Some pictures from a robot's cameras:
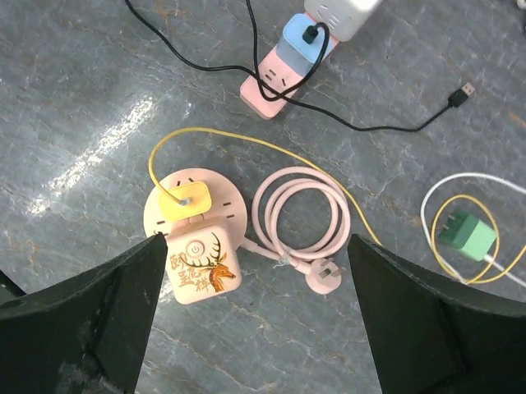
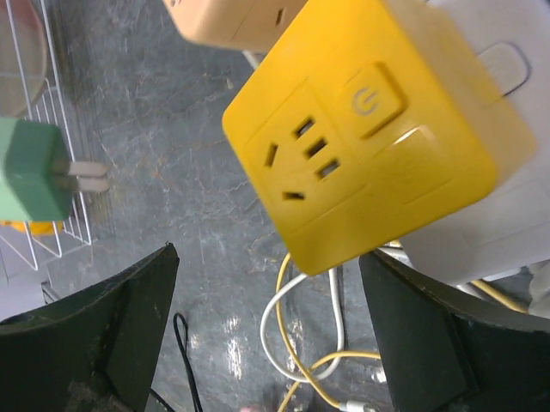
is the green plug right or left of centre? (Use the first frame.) right
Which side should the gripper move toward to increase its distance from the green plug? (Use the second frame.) right
